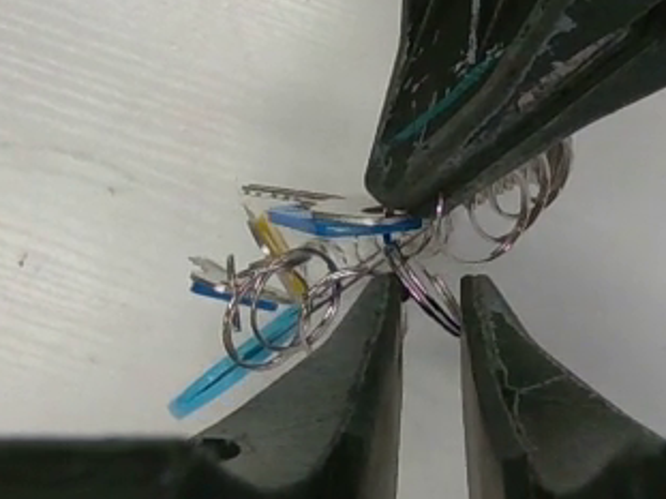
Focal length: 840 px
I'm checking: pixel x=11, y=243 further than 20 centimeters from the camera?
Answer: Yes
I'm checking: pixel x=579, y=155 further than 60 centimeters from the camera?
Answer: No
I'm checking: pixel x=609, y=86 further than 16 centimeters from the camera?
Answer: No
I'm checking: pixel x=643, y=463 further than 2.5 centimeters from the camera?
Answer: Yes
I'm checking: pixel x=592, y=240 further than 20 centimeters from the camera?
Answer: Yes
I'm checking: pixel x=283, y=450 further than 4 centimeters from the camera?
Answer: Yes
